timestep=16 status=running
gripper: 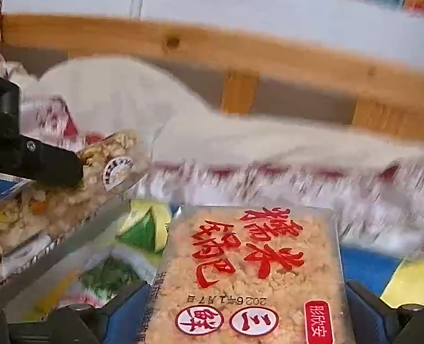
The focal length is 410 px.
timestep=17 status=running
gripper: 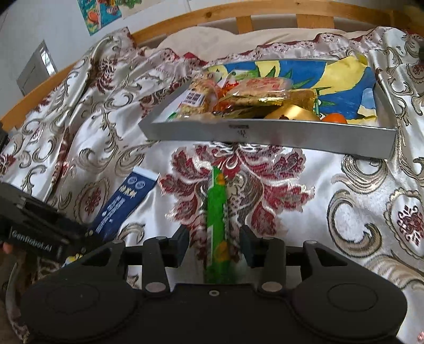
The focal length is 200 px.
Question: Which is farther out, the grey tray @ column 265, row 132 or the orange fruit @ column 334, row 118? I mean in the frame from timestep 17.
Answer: grey tray

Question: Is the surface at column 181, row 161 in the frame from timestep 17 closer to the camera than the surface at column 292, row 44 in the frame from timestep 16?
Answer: Yes

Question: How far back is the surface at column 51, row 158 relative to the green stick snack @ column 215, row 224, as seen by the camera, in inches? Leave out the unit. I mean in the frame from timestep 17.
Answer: 6.7

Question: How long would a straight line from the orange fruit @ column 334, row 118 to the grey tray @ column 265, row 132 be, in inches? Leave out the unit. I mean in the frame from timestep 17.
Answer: 2.9

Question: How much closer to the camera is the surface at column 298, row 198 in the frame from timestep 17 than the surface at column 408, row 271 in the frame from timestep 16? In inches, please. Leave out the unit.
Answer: 6.2

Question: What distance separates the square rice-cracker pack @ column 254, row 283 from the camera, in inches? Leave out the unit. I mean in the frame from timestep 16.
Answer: 4.9

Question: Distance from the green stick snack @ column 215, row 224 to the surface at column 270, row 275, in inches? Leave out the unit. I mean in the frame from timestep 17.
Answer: 3.2

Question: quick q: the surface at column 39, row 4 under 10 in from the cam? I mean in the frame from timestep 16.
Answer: No

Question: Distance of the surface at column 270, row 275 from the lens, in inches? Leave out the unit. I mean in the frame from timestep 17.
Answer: 2.5

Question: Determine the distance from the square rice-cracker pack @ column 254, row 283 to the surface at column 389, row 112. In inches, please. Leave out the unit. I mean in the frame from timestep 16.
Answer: 19.3

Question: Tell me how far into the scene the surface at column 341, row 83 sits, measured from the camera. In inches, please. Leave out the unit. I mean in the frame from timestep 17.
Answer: 10.2

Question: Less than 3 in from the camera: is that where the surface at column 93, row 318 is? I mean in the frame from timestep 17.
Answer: Yes

